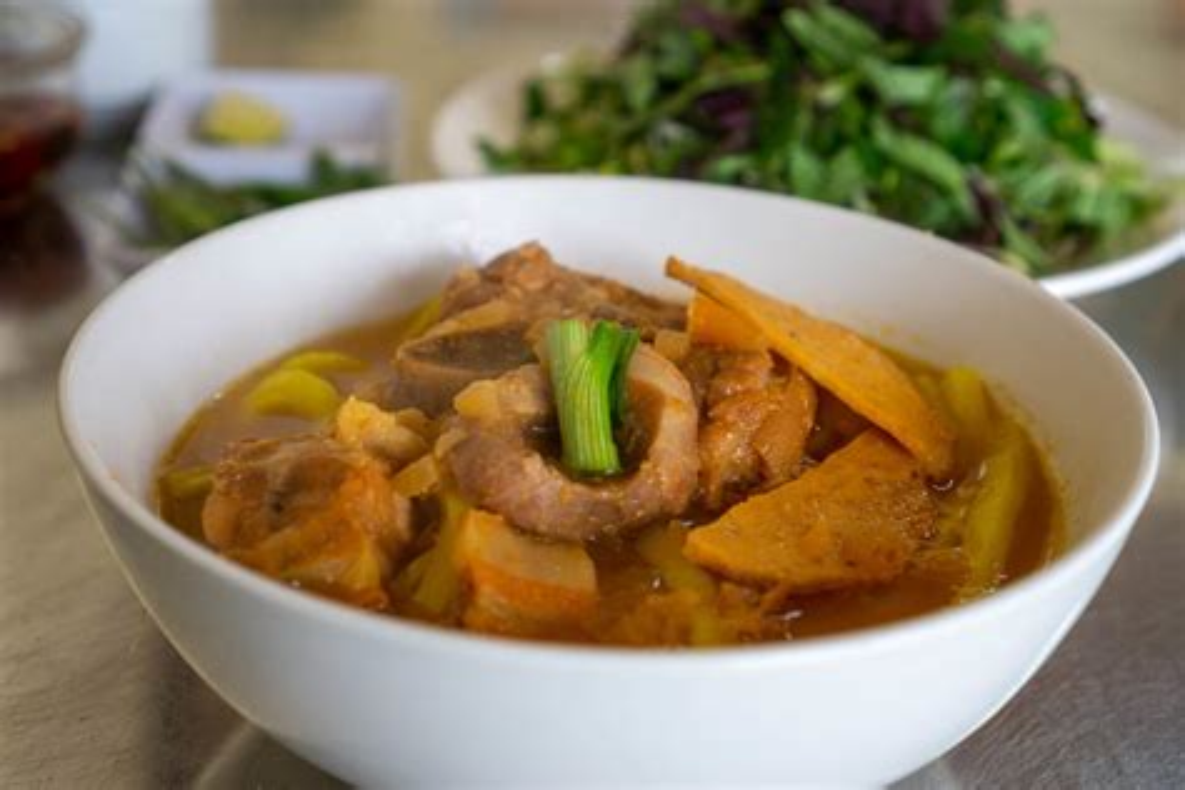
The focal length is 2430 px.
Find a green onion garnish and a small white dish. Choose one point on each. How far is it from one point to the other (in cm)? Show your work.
Green onion garnish: pixel (588, 391), depth ≈ 48.4 cm
Small white dish: pixel (303, 108), depth ≈ 92.0 cm
Difference in the image plane ≈ 15.3 cm
Depth difference = 92.0 - 48.4 = 43.6 cm
Straight-line distance = √(difference in the image plane² + depth difference²) = √(15.3² + 43.6²) = 46.2 cm
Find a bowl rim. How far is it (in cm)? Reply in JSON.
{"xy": [606, 656], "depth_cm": 40.5}
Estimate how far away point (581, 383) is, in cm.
48.4
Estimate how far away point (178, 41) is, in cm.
93.6
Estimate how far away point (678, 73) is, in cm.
84.1
